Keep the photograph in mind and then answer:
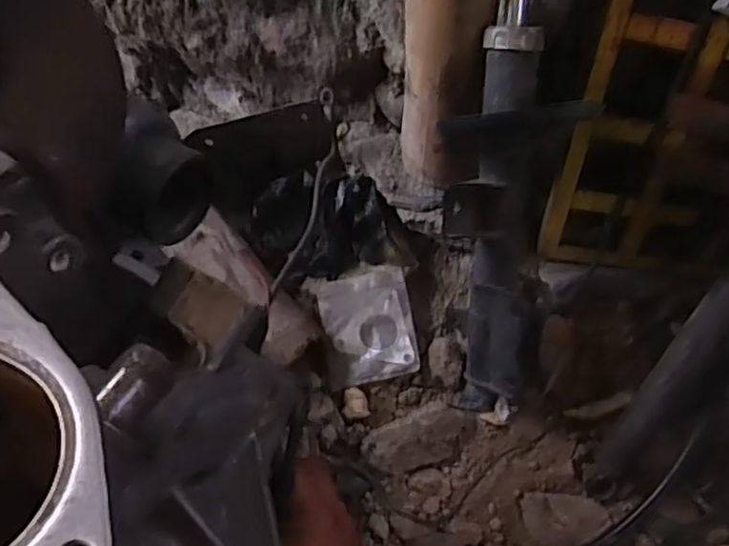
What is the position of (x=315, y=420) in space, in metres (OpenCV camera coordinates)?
(-0.053, 0.172, 0.722)

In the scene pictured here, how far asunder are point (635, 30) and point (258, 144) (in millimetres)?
459

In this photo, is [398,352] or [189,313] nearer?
[189,313]

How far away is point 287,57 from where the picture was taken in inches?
32.31

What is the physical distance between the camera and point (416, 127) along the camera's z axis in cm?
71.9

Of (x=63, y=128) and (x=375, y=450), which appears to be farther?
(x=375, y=450)

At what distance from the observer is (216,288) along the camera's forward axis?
278 mm

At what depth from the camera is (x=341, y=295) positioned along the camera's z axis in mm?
794

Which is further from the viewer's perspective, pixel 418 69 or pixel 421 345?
pixel 421 345

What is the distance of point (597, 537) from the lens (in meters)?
0.603

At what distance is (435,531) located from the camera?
643 millimetres

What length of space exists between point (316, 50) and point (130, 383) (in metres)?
0.691

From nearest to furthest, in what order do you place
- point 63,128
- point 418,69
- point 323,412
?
1. point 63,128
2. point 418,69
3. point 323,412

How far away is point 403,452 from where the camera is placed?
68.3cm

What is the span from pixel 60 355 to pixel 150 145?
22.1 cm

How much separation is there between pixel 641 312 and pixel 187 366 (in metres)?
0.659

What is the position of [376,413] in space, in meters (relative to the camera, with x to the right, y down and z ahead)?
(0.017, 0.170, 0.747)

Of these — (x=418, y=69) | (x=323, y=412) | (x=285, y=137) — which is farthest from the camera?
(x=285, y=137)

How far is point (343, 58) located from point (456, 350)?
38.5 cm

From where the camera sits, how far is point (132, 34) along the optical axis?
0.856 m

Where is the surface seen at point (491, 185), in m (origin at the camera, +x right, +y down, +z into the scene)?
(0.130, -0.086, 0.631)

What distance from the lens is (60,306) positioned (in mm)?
253

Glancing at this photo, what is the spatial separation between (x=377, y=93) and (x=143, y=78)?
0.987ft
